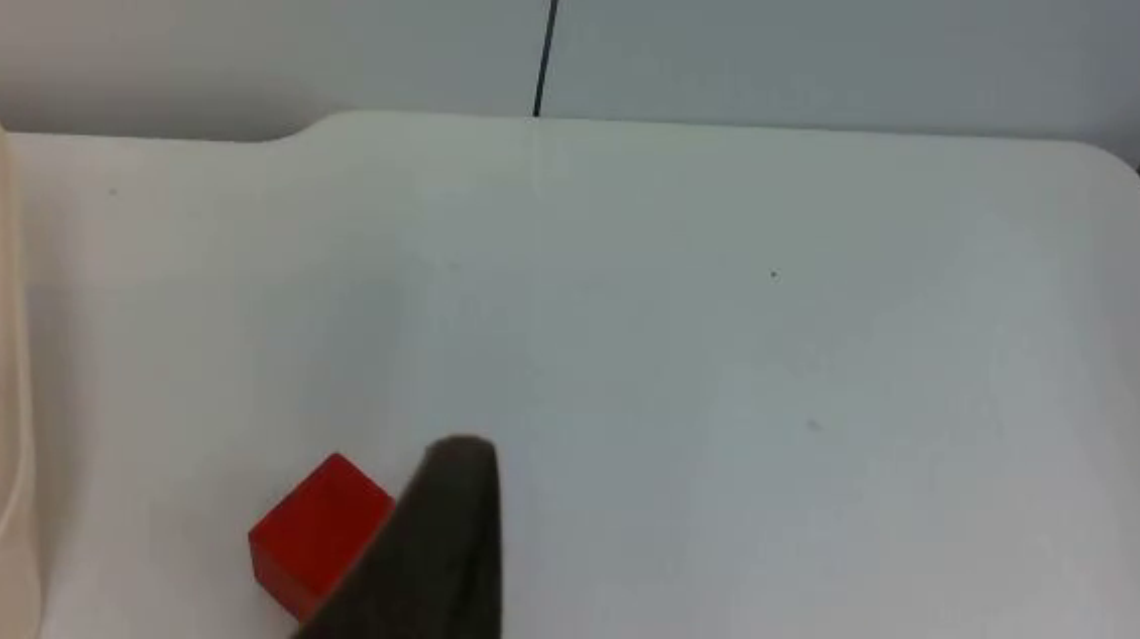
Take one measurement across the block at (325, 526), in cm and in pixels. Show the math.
Physical size ≈ 6.4 cm
Endpoints: (264, 588), (372, 480)
Size in pixels = √((372 − 264)² + (588 − 480)²) = 153 px
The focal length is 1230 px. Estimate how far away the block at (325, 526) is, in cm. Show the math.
Depth = focal length × physical size / size in pixels = 1230 × 6.4 / 153 = 51.5 cm
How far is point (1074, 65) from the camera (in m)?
0.730
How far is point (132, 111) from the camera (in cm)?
71.0
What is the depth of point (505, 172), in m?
0.702
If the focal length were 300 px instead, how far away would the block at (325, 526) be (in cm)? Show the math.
Depth = focal length × physical size / size in pixels = 300 × 6.4 / 153 = 12.5 cm
